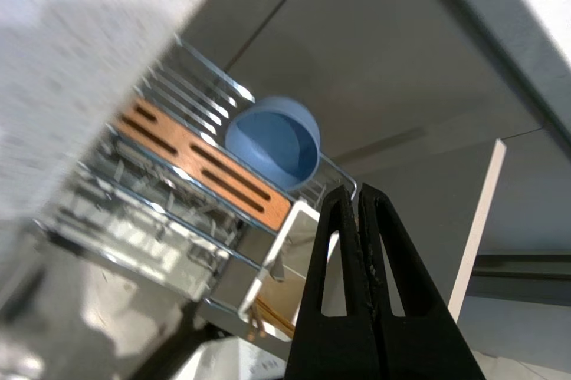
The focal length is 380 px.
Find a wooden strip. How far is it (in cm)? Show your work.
Position in the image: (145, 124)
Edge pixels: (195, 179), (215, 148)
Size in pixels = sqrt((215 - 195)^2 + (179 - 148)^2) = 37 px
Real size: about 4.2 cm
Distance from the camera = focal length * real size / size in pixels = 380 * 4.2 / 37 = 43.1 cm
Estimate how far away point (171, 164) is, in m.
0.41
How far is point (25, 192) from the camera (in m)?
0.13
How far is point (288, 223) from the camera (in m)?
0.46
